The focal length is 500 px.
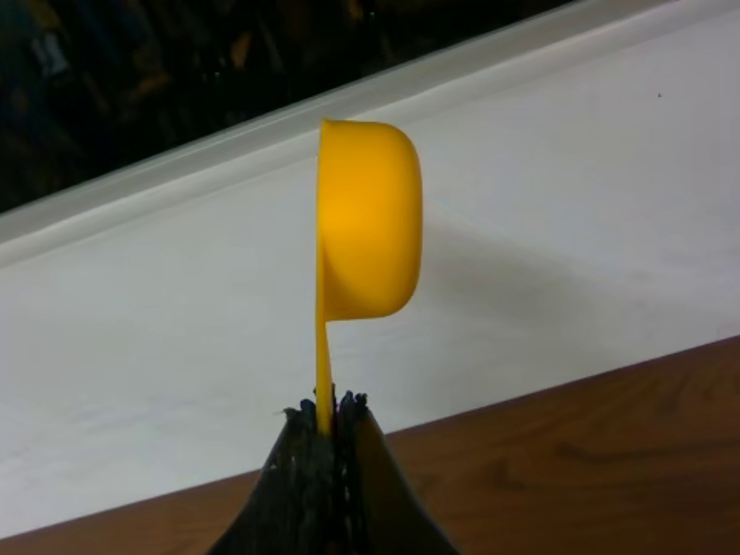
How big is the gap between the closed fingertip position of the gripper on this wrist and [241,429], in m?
0.486

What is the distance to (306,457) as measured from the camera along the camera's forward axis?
79 mm

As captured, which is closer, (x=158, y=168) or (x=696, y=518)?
(x=158, y=168)

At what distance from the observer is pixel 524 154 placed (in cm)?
41.1

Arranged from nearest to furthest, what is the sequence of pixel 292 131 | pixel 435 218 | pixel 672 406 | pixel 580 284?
pixel 292 131 < pixel 435 218 < pixel 580 284 < pixel 672 406

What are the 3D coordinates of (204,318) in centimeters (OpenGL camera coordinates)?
(-15.3, -3.8, -45.0)

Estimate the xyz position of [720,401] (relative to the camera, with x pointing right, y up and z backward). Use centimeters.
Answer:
(34.6, -12.3, -53.0)

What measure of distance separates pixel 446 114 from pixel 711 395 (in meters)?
0.403

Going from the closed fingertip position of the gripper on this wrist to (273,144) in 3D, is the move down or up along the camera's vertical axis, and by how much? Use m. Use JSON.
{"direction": "up", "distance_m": 0.137}

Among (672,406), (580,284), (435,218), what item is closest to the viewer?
(435,218)

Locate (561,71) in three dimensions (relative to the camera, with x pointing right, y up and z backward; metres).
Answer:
(0.139, 0.151, -0.379)

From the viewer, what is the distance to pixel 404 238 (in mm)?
111

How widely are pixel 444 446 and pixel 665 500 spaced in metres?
0.203

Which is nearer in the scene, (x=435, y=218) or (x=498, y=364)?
(x=435, y=218)

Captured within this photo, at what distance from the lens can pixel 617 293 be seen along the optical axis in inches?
20.21

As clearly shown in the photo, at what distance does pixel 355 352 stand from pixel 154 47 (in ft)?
3.516

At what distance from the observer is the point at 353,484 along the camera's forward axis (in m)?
0.069

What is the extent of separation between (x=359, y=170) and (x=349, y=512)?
71 millimetres

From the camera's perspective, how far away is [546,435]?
21.41 inches

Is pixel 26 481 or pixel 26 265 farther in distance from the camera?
pixel 26 481

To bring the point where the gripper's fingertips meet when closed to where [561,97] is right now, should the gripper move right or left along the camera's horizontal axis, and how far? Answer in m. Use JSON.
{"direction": "right", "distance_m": 0.153}

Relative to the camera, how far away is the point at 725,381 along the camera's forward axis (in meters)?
0.544

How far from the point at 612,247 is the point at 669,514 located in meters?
0.239

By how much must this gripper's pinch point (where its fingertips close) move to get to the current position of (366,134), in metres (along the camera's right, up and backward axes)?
(0.009, 0.067, -0.021)

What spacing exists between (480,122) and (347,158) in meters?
0.306

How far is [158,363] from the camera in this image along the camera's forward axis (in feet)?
1.543

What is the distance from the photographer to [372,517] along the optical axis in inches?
2.39
